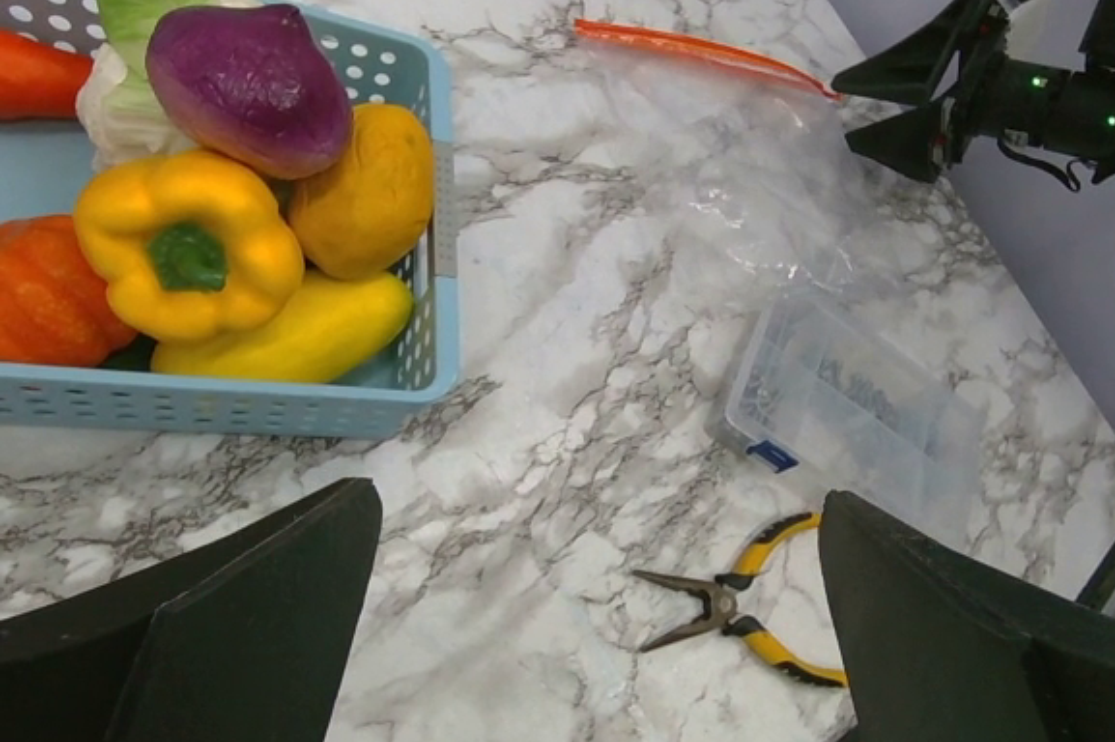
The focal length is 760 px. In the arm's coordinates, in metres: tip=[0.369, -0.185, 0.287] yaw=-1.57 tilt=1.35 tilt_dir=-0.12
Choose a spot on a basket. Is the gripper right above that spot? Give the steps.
Basket: pixel (49, 4)
Where the gripper would land: (364, 665)
Offset right in the image ~ -0.193 m
Offset up in the image ~ 0.280 m
Image right, in the arm's axes = (cos(yaw), sin(yaw)) = (cos(-1.57), sin(-1.57)) = (0.001, -1.000)
Image up, in the arm's axes = (-sin(yaw), cos(yaw)) = (1.000, 0.001)
Move = offset right * image right + offset up * image up = -0.193 * (0.001, -1.000) + 0.280 * (1.000, 0.001) = (0.280, 0.193) m
New position = tip + move = (0.369, -0.185) + (0.280, 0.193) = (0.649, 0.008) m
Distance to move = sqrt(0.280**2 + 0.193**2) = 0.340 m
Lined up (within 0.02 m)? 0.340 >= 0.02, so no
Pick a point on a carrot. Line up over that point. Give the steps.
Carrot: pixel (41, 76)
Where the gripper would land: (364, 665)
Offset right in the image ~ -0.191 m
Offset up in the image ~ 0.250 m
Image right, in the arm's axes = (cos(yaw), sin(yaw)) = (cos(-1.57), sin(-1.57)) = (0.001, -1.000)
Image up, in the arm's axes = (-sin(yaw), cos(yaw)) = (1.000, 0.001)
Move = offset right * image right + offset up * image up = -0.191 * (0.001, -1.000) + 0.250 * (1.000, 0.001) = (0.250, 0.191) m
New position = tip + move = (0.369, -0.185) + (0.250, 0.191) = (0.619, 0.006) m
Distance to move = sqrt(0.250**2 + 0.191**2) = 0.315 m
Lined up before the move (within 0.02 m)? 0.315 >= 0.02, so no
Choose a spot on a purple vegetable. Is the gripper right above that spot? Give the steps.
Purple vegetable: pixel (242, 78)
Where the gripper would land: (364, 665)
Offset right in the image ~ -0.095 m
Offset up in the image ~ 0.182 m
Image right, in the arm's axes = (cos(yaw), sin(yaw)) = (cos(-1.57), sin(-1.57)) = (0.001, -1.000)
Image up, in the arm's axes = (-sin(yaw), cos(yaw)) = (1.000, 0.001)
Move = offset right * image right + offset up * image up = -0.095 * (0.001, -1.000) + 0.182 * (1.000, 0.001) = (0.182, 0.095) m
New position = tip + move = (0.369, -0.185) + (0.182, 0.095) = (0.551, -0.090) m
Distance to move = sqrt(0.182**2 + 0.095**2) = 0.205 m
Lined up (within 0.02 m)? 0.205 >= 0.02, so no
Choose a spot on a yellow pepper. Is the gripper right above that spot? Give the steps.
Yellow pepper: pixel (190, 246)
Where the gripper would land: (364, 665)
Offset right in the image ~ -0.102 m
Offset up in the image ~ 0.133 m
Image right, in the arm's axes = (cos(yaw), sin(yaw)) = (cos(-1.57), sin(-1.57)) = (0.001, -1.000)
Image up, in the arm's axes = (-sin(yaw), cos(yaw)) = (1.000, 0.001)
Move = offset right * image right + offset up * image up = -0.102 * (0.001, -1.000) + 0.133 * (1.000, 0.001) = (0.133, 0.102) m
New position = tip + move = (0.369, -0.185) + (0.133, 0.102) = (0.502, -0.083) m
Distance to move = sqrt(0.133**2 + 0.102**2) = 0.168 m
Lined up (within 0.02 m)? 0.168 >= 0.02, so no
